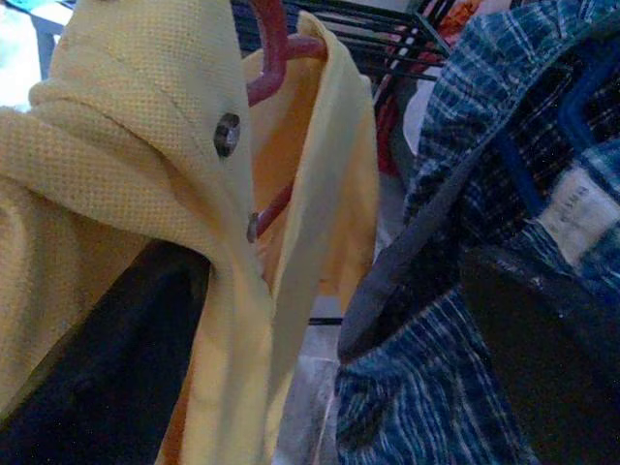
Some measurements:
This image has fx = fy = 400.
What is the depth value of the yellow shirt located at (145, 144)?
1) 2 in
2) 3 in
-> 2
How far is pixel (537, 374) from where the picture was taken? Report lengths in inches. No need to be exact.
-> 3 in
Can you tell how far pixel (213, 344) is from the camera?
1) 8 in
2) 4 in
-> 2
